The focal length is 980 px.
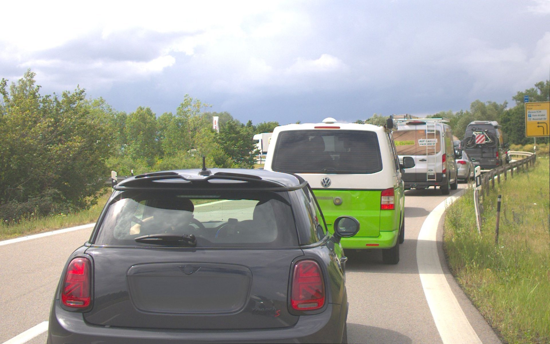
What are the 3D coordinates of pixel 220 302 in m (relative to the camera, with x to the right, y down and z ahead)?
(-0.28, 0.72, 5.29)

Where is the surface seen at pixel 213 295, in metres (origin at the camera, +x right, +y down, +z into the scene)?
(-0.32, 0.67, 5.25)

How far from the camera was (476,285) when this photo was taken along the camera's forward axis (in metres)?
11.6

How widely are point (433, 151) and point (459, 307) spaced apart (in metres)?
22.7

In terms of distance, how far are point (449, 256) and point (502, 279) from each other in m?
2.80

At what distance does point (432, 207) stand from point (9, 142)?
1345 cm

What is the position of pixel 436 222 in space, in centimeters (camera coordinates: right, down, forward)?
(352, 116, 2119)

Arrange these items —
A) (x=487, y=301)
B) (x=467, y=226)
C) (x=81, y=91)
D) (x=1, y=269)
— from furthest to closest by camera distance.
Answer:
(x=81, y=91) → (x=467, y=226) → (x=1, y=269) → (x=487, y=301)

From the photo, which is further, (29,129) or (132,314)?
(29,129)

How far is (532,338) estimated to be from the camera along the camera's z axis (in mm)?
8301

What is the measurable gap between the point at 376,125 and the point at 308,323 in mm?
9947

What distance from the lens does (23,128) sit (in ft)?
97.8

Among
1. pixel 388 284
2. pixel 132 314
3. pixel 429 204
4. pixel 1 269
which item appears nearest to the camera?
pixel 132 314

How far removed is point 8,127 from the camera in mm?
27858

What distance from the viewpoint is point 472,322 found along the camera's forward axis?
354 inches

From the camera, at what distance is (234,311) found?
5.42 meters

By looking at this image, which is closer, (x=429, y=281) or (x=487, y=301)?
(x=487, y=301)

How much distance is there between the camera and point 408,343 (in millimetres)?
7989

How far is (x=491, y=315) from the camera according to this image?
30.5ft

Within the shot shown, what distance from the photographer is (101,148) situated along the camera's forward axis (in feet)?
111

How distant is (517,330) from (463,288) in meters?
2.82

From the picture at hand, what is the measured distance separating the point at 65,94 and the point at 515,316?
26.1m
